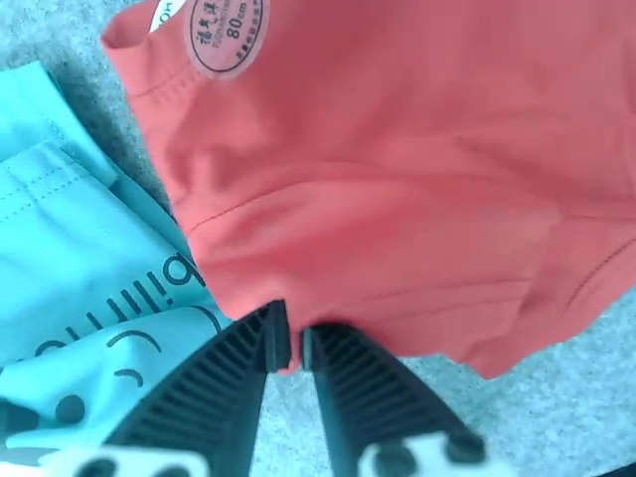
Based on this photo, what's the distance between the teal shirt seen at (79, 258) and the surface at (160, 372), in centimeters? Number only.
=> 5.1
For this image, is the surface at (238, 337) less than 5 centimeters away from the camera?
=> no
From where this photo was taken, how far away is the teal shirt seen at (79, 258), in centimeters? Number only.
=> 16.7
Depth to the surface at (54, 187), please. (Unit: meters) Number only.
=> 0.163
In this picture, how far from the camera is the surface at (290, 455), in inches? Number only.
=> 9.9
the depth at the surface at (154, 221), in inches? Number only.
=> 7.5
